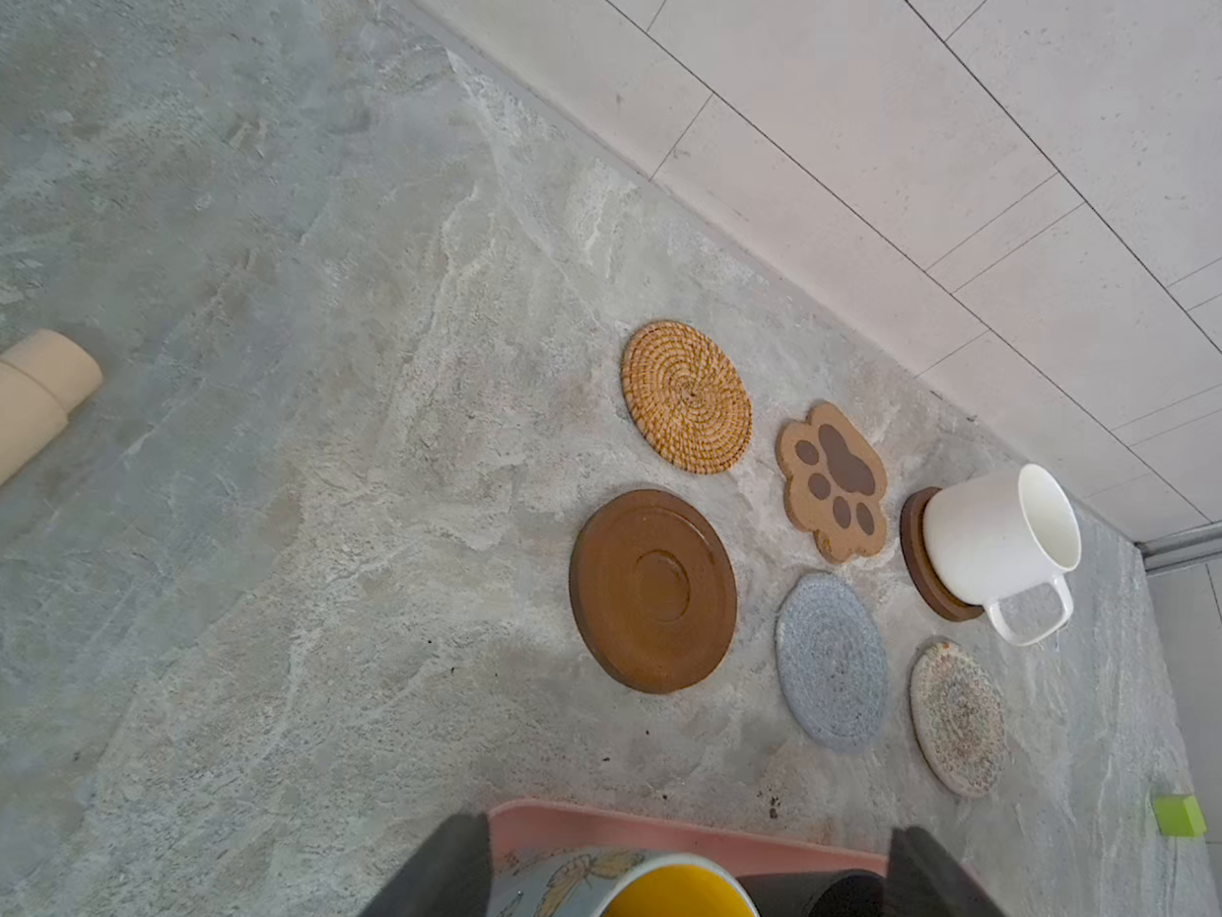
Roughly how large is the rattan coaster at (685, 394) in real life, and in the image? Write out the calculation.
Actual size ~ 10.7 cm
Edges: (649, 325), (722, 470)
Size in pixels = sqrt((722 - 649)**2 + (470 - 325)**2) = 162 px
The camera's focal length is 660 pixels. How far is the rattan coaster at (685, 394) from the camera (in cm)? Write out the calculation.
Depth = focal length * actual size / size in pixels = 660 * 10.7 / 162 = 43.6 cm
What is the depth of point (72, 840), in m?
0.224
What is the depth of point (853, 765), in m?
0.440
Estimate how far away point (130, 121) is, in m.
0.311
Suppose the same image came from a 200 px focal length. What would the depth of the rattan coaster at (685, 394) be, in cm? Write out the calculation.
Depth = focal length * actual size / size in pixels = 200 * 10.7 / 162 = 13.2 cm
